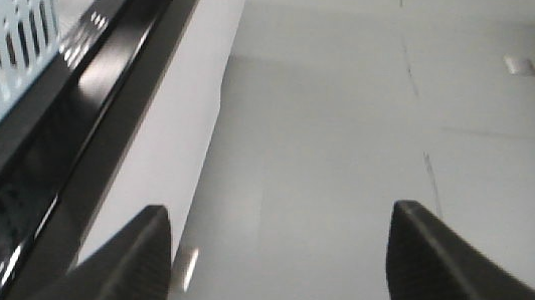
<question>What distance is the light blue basket located at (15, 30) from the robot's fingertips?
A: 14 cm
B: 3 cm
C: 31 cm
D: 7 cm</question>
<answer>C</answer>
